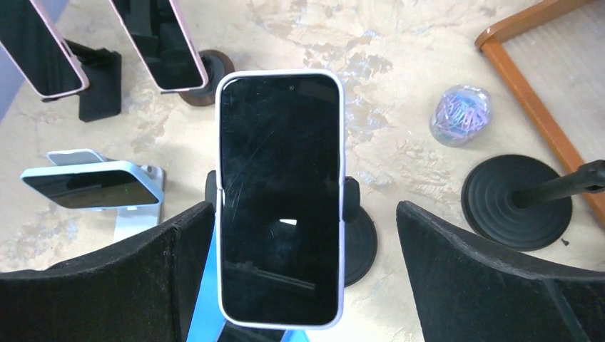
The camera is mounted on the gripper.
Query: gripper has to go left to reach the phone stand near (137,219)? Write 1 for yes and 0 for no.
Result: 1
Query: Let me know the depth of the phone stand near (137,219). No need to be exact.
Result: 0.43 metres.
